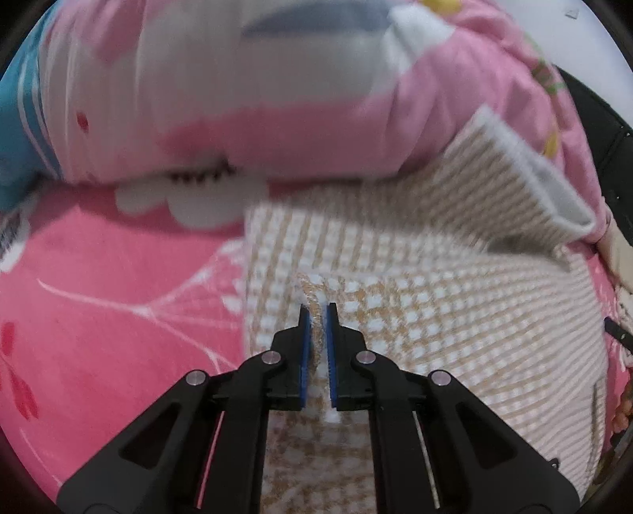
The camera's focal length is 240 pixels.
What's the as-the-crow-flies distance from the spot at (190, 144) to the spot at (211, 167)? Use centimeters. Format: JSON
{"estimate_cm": 4.9}

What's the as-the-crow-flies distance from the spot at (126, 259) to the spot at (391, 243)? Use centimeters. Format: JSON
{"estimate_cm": 23.1}

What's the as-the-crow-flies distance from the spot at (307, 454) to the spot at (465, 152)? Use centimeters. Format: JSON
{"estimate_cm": 21.2}

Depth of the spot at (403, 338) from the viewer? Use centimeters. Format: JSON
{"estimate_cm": 12.2}

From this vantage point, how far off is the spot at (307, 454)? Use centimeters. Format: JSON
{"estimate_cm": 8.6}

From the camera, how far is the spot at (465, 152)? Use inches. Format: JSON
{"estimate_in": 5.8}

